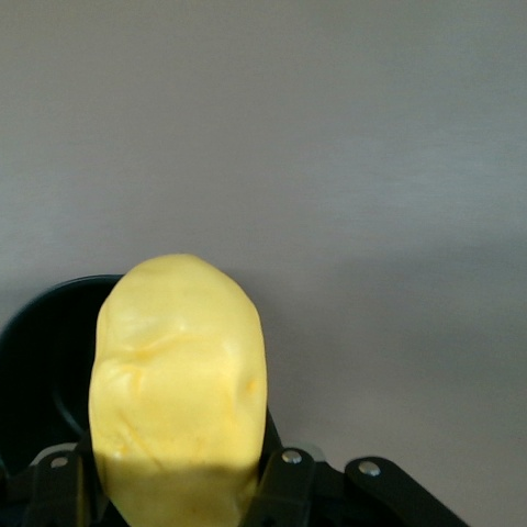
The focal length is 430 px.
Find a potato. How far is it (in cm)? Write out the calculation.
Pixel: (178, 392)
Edges: (90, 390), (266, 390)
Size in pixels = 266 - 90 = 176 px
Real size: about 4.9 cm
Depth = focal length * real size / size in pixels = 430 * 4.9 / 176 = 12.0 cm
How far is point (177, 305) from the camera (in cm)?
11.7
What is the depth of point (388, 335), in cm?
31.9
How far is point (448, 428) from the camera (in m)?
0.319
